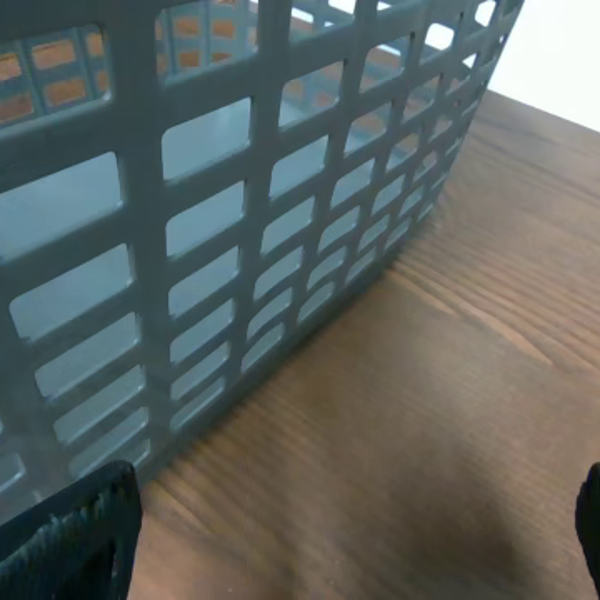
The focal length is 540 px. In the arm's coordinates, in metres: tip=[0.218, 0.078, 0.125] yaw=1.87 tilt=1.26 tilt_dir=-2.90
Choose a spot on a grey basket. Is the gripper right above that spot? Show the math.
Grey basket: at (130, 175)
Going straight down, the gripper lands: below the picture
Gap right in the picture ≈ -0.049 m
Gap up in the picture ≈ 0.049 m
Picture right, in the arm's axes = (cos(yaw), sin(yaw)) = (cos(1.87), sin(1.87)) = (-0.295, 0.956)
Picture up, in the arm's axes = (-sin(yaw), cos(yaw)) = (-0.956, -0.295)
Move = gap right × picture right + gap up × picture up = -0.049 × (-0.295, 0.956) + 0.049 × (-0.956, -0.295) = (-0.032, -0.061) m
Target = tip + move = (0.218, 0.078) + (-0.032, -0.061) = (0.186, 0.017) m
Distance to move = √((-0.032)² + (-0.061)²) = 0.069 m
Lined up (within 0.02 m)? 0.069 ≥ 0.02, so no
